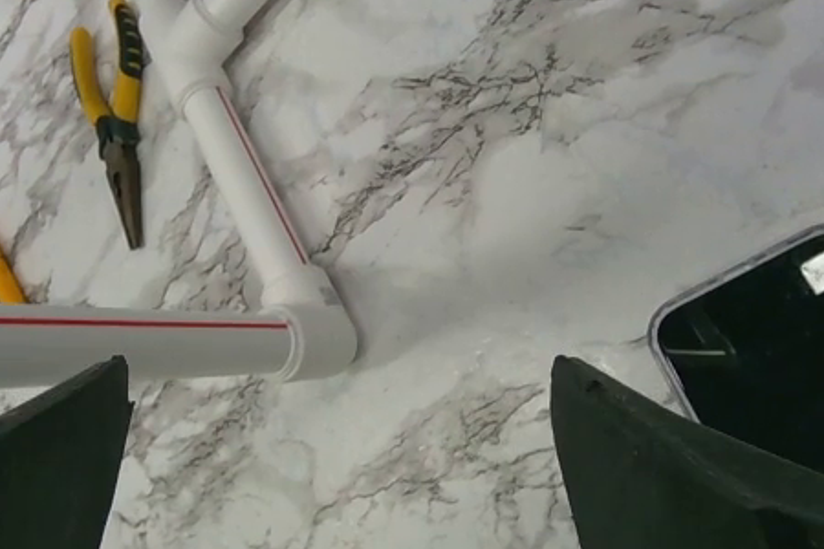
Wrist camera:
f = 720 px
The approach depth from the fingertips to the phone is about 4.5 centimetres.
The sideways correction needed to align the end effector with the phone is 14.4 centimetres right.
